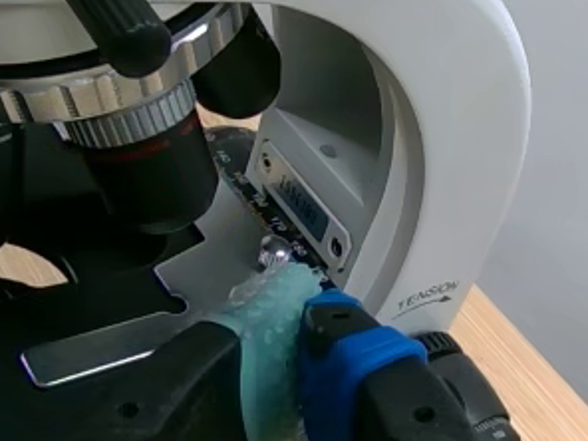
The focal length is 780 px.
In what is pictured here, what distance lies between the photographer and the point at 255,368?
0.116 meters

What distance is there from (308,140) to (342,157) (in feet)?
0.037

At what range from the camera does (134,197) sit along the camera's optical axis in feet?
0.528

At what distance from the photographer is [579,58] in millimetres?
979

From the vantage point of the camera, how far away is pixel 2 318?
16.5 cm

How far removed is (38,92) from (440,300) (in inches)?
4.85

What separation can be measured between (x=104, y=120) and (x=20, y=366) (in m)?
0.052

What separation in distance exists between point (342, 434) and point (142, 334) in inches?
2.94

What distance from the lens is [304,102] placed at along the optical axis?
21.7 centimetres

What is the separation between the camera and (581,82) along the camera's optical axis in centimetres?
99.5

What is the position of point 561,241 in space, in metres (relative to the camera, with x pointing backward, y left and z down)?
(-1.132, -0.398, 0.030)

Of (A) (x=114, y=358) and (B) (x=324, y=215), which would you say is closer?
(A) (x=114, y=358)

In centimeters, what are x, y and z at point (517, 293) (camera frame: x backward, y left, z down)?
(-118.3, -34.8, 11.2)

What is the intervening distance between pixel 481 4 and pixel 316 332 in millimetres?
77

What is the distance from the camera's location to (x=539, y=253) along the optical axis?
114.3cm

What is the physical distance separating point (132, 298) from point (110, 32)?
0.271ft

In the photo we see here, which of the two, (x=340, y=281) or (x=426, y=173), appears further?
(x=340, y=281)

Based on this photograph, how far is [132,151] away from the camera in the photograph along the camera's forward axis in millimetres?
153

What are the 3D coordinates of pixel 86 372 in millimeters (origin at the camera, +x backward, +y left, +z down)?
(-159, 42, 31)

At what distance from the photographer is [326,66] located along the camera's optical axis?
205mm
